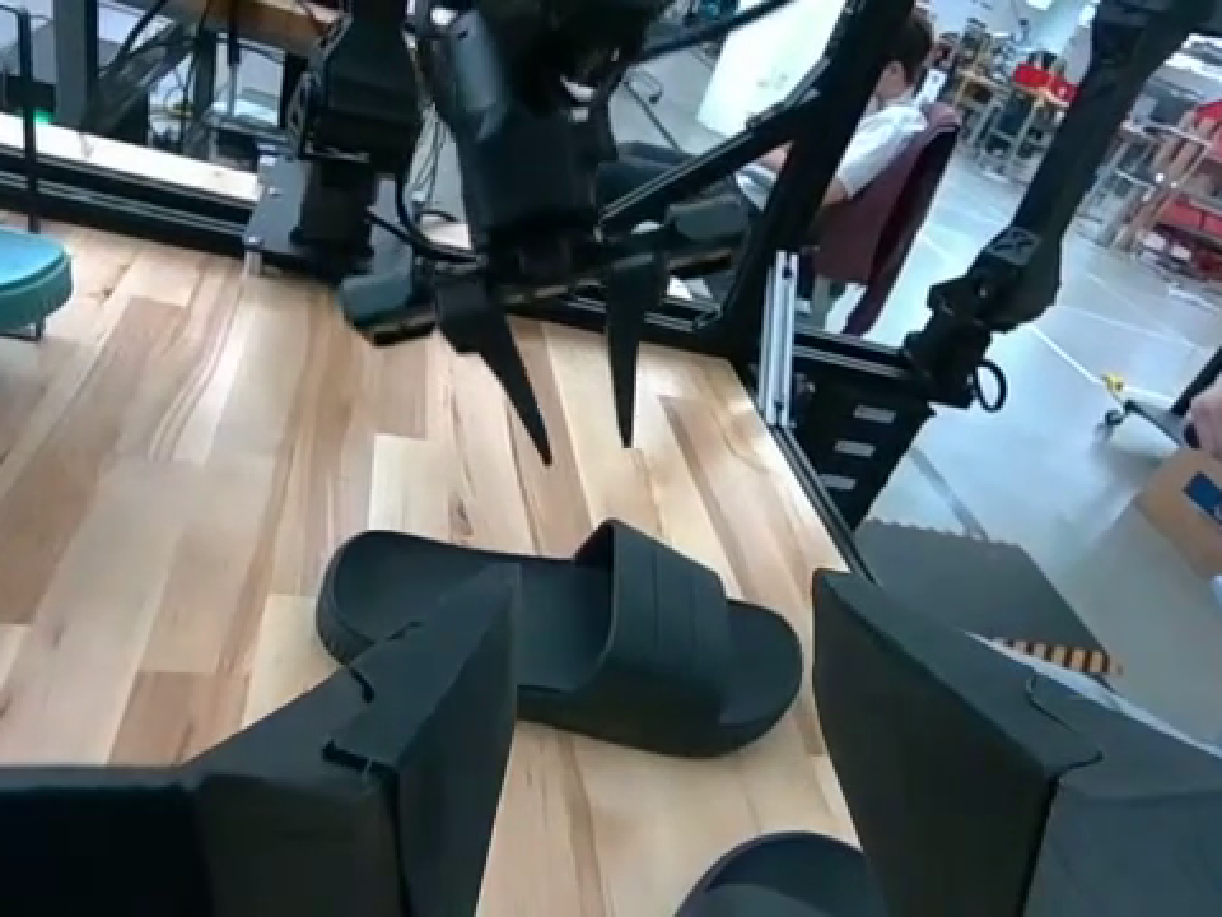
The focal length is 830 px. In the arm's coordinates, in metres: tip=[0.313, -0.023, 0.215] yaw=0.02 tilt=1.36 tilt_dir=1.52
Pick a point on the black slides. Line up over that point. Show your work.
Black slides: pixel (576, 640)
Spot straight below the gripper: below the image
Gap right in the image ≈ 0.040 m
Gap up in the image ≈ 0.214 m
Image right, in the arm's axes = (cos(yaw), sin(yaw)) = (cos(0.02), sin(0.02)) = (1.000, 0.020)
Image up, in the arm's axes = (-sin(yaw), cos(yaw)) = (-0.020, 1.000)
Move = gap right × image right + gap up × image up = 0.040 × (1.000, 0.020) + 0.214 × (-0.020, 1.000) = (0.036, 0.215) m
New position = tip + move = (0.313, -0.023) + (0.036, 0.215) = (0.349, 0.192) m
Length of the move = √(0.036² + 0.215²) = 0.218 m
Lined up before moving (within 0.02 m)? 0.218 ≥ 0.02, so no
